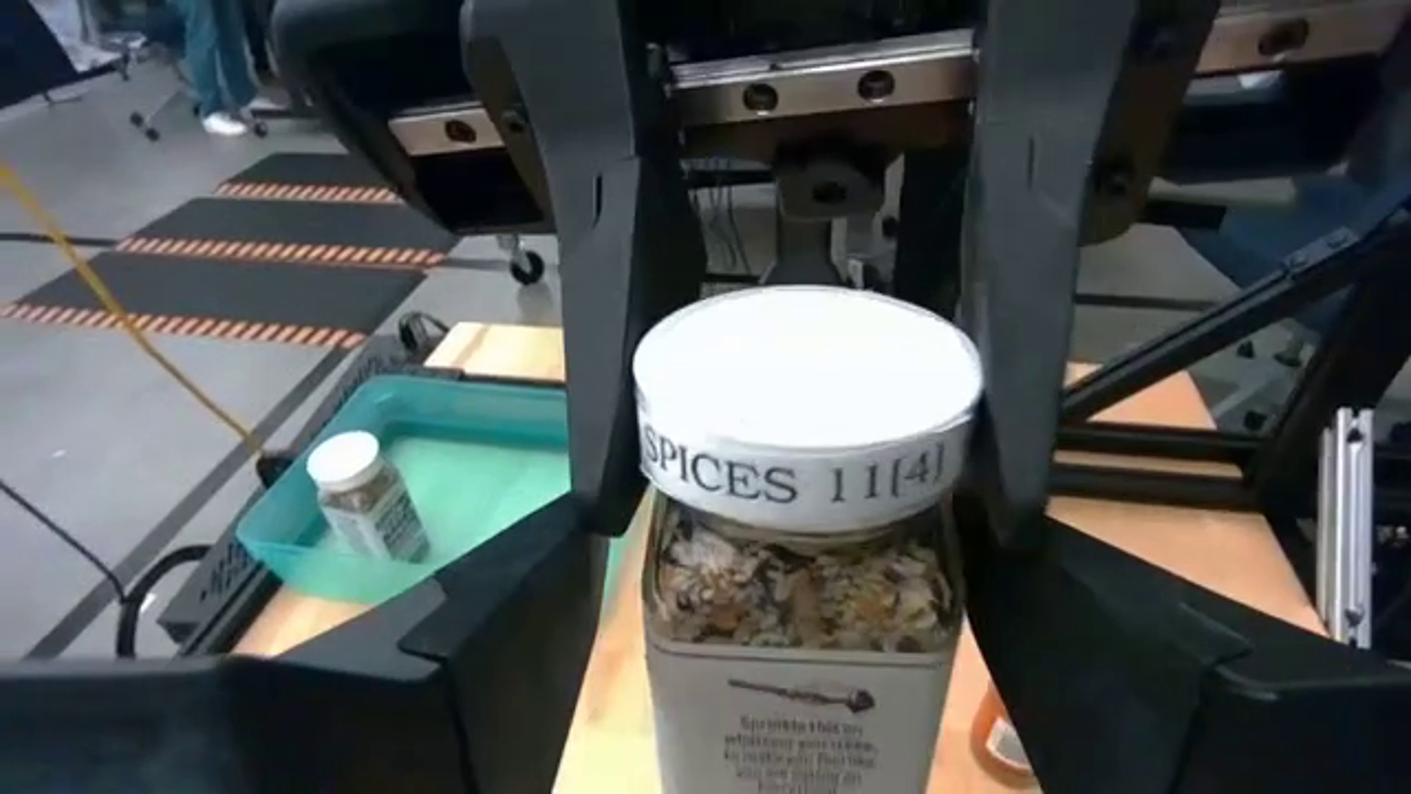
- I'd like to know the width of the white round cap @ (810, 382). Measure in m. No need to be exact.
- around 0.04 meters
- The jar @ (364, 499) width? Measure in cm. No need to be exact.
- around 5 centimeters
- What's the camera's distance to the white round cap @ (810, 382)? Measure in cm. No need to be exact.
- around 8 centimeters
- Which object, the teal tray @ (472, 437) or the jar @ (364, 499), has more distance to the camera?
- the teal tray
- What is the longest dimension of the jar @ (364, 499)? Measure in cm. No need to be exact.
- around 9 centimeters
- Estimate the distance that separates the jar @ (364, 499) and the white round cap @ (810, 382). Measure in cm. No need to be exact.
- around 47 centimeters
